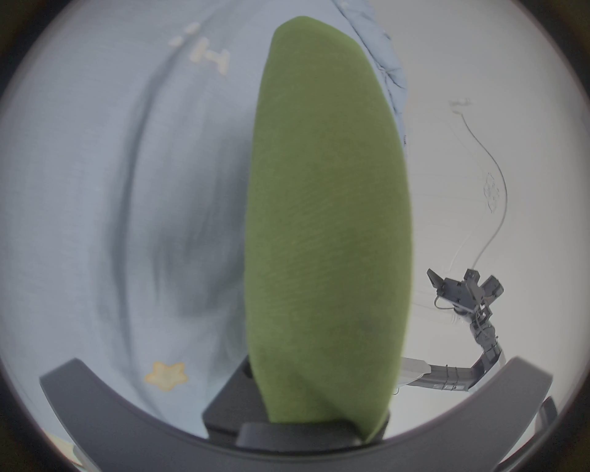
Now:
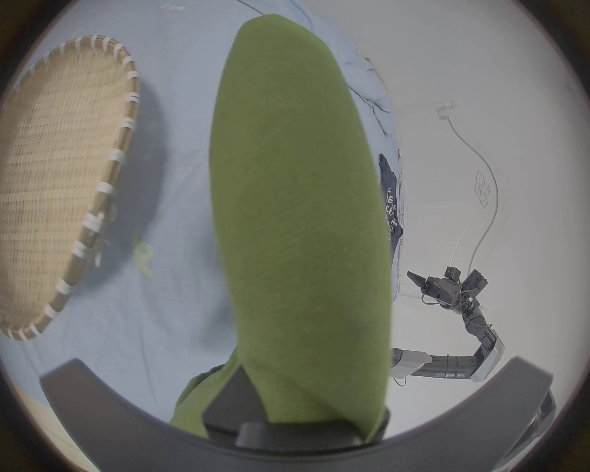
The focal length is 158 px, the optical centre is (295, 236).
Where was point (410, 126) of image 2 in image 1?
[420, 115]
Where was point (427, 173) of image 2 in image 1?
[434, 166]
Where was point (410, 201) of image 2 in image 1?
[412, 193]
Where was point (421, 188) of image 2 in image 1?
[425, 180]
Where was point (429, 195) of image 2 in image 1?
[434, 190]
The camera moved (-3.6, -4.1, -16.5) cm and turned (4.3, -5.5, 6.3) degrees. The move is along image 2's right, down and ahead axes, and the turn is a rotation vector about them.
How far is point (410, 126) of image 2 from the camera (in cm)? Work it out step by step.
In image 1: (420, 115)
Lens distortion: too large to triangulate
Depth by eye ~ 89.0 cm
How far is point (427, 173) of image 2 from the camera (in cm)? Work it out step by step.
In image 1: (434, 166)
Lens distortion: too large to triangulate
Depth by eye ~ 81.5 cm
